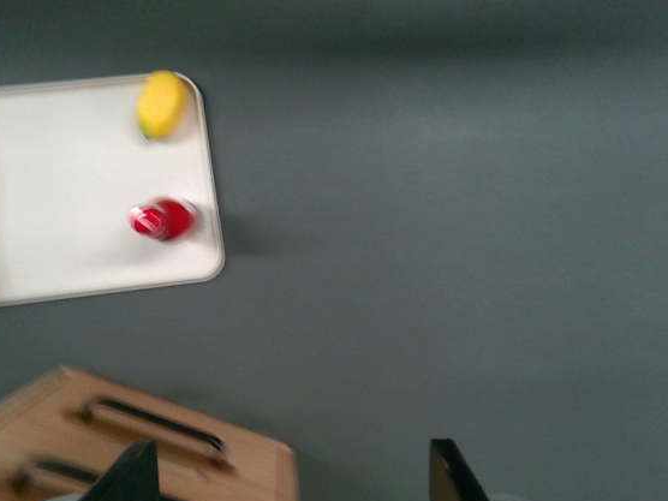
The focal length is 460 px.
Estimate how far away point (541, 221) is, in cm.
66.0
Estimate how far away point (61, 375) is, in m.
0.589
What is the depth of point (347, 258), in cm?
64.4
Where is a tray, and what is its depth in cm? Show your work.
Location: (60, 179)
Edges: (66, 82), (88, 294)
Size in pixels = sqrt((88 - 66)**2 + (294 - 82)**2) = 213 px
Physical size ~ 27.4 cm
Depth = focal length * physical size / size in pixels = 460 * 27.4 / 213 = 59.2 cm
